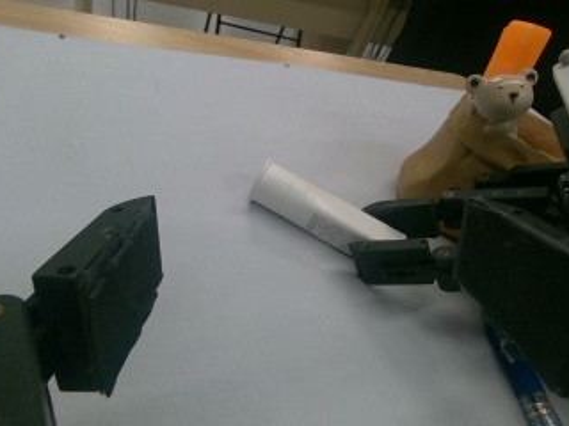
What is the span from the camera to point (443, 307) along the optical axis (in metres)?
0.217

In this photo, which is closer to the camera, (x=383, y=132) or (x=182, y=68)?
(x=182, y=68)

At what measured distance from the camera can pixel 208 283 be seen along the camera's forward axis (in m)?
0.177

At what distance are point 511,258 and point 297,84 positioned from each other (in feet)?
1.026

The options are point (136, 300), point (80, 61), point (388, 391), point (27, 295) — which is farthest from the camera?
point (80, 61)

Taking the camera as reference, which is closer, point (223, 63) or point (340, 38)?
point (223, 63)

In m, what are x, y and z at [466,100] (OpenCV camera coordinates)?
(0.110, -0.068, 0.237)

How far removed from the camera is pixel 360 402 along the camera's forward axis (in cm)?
16.1

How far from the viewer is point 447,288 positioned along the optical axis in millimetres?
179

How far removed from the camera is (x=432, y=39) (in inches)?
53.99

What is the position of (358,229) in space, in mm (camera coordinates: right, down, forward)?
(39, 9, 210)

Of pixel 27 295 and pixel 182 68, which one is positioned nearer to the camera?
pixel 27 295

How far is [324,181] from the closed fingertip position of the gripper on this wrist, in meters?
0.158

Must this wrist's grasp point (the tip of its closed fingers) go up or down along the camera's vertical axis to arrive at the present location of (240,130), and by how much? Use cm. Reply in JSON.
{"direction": "up", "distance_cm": 6.2}

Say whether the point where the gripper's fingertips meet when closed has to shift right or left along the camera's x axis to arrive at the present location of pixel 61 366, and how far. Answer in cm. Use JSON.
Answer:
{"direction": "left", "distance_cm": 4.5}

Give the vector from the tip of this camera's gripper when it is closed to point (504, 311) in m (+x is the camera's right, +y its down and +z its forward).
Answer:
(0.042, 0.019, -0.027)

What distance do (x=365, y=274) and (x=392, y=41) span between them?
183.6 centimetres

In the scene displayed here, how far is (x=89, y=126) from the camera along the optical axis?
22.6 centimetres

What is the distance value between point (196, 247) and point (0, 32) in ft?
0.755

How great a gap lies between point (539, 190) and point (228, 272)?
15.4 centimetres

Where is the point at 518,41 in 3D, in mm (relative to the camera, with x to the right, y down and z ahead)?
(136, -100, 229)

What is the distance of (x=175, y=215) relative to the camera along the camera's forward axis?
0.199 metres

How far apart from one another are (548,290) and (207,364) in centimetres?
11.9

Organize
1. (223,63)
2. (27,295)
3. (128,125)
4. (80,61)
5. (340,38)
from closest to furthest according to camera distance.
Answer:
(27,295) < (128,125) < (80,61) < (223,63) < (340,38)

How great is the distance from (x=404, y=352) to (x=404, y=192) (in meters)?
0.117

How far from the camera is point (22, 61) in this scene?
0.822 ft

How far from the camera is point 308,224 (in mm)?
215
